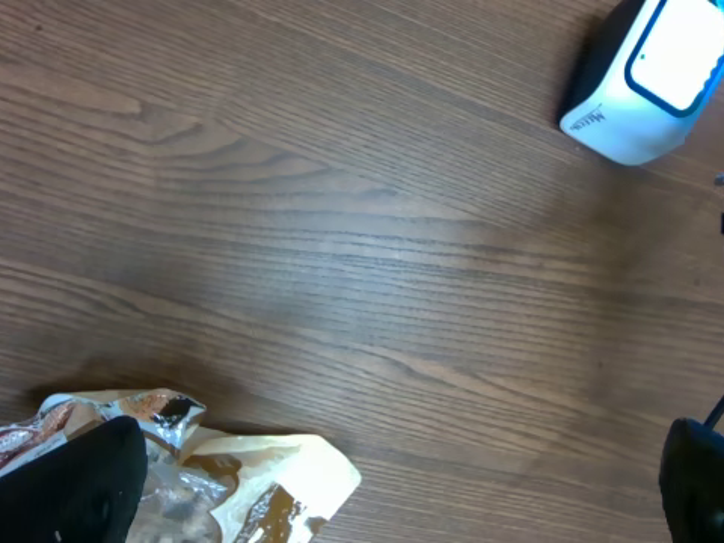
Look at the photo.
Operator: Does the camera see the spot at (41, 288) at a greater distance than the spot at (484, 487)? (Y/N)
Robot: N
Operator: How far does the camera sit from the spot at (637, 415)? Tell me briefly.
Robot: The camera is 42.5 centimetres from the spot at (637, 415).
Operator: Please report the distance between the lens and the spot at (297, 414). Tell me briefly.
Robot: About 36.0 centimetres from the camera.
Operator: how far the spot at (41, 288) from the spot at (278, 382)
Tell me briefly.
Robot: 16.3 centimetres
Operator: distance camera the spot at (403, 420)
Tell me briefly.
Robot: The spot at (403, 420) sits about 37.7 centimetres away.
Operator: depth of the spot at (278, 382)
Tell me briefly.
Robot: Looks like 35.7 centimetres.
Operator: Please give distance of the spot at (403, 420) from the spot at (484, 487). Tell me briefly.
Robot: 9.3 centimetres or so.
